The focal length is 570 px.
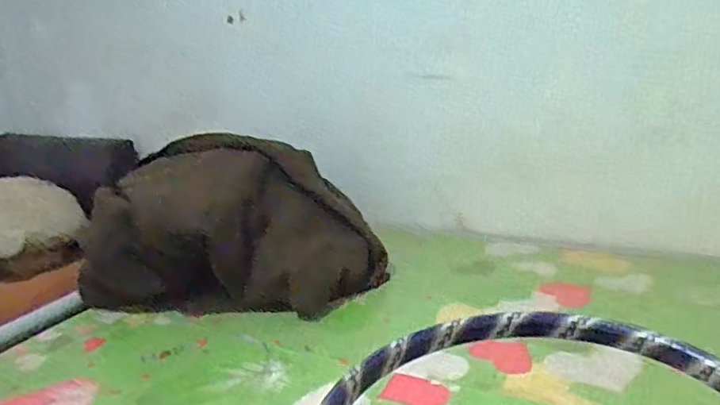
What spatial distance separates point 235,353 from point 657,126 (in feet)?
3.960

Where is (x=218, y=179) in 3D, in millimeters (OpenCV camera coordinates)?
(-326, -54, 1319)

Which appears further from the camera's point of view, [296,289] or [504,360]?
[296,289]

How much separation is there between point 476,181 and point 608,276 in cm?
46.9

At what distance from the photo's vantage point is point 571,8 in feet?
4.867

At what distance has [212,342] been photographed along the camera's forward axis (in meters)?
1.155

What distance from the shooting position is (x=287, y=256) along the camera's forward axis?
1.310 m

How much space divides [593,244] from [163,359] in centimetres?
120.2

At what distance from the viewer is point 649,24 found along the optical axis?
4.713 feet

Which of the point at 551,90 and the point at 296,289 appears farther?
the point at 551,90

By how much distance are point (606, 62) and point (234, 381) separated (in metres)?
1.209

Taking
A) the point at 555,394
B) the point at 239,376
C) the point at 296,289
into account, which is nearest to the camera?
the point at 555,394

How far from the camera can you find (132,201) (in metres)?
1.197

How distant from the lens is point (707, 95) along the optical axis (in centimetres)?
144.3

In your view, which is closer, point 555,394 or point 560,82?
point 555,394

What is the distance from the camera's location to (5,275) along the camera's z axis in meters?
1.383

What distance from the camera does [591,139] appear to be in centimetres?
159.3

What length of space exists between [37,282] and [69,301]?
0.381 m

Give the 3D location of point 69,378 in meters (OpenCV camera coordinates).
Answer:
(-0.553, 0.334, 1.089)

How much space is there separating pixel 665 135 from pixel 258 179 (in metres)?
1.066

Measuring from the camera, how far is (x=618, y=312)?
1166 millimetres

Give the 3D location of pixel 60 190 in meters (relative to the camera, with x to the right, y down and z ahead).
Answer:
(-0.814, -0.033, 1.557)

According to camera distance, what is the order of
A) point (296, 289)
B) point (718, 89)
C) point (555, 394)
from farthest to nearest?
point (718, 89) → point (296, 289) → point (555, 394)
